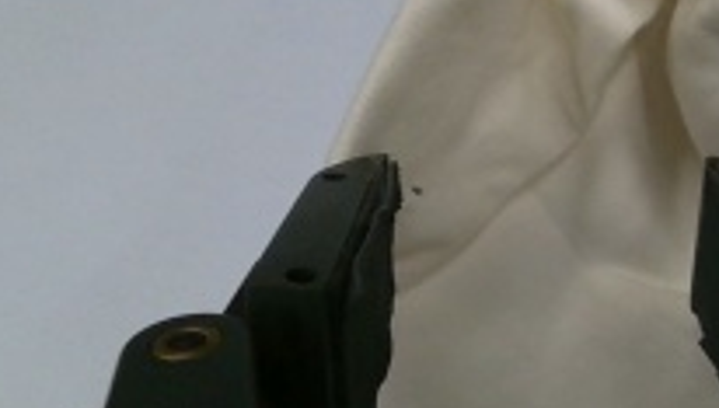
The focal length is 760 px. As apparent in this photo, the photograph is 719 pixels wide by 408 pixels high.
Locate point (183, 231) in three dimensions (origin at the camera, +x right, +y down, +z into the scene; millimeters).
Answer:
(-35, 6, 162)

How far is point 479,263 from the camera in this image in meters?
0.117

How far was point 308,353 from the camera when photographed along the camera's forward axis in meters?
0.075

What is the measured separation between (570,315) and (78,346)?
3.95 inches

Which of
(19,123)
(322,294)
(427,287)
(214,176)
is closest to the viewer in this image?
(322,294)

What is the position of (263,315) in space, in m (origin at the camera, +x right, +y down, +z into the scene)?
(-0.009, 0.011, 0.075)

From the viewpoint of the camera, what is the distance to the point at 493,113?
0.385ft

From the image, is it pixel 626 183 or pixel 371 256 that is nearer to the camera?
pixel 371 256

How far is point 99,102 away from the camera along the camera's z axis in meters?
0.187

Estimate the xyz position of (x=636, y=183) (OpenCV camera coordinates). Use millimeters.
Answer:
(42, -3, 110)

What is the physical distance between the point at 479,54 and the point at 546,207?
0.086 ft

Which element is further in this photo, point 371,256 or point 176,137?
point 176,137

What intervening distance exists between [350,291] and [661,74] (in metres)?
0.066

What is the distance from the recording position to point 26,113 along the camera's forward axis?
194mm

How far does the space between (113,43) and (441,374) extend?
126mm

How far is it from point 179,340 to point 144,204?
0.100m

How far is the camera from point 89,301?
163mm

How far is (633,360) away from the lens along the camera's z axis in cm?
9.9

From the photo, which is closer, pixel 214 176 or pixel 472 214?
pixel 472 214

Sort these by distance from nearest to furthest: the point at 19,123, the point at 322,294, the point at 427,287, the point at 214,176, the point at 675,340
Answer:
the point at 322,294
the point at 675,340
the point at 427,287
the point at 214,176
the point at 19,123

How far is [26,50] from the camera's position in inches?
8.04

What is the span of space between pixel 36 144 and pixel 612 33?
0.136 metres

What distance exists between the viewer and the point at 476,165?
0.117 metres
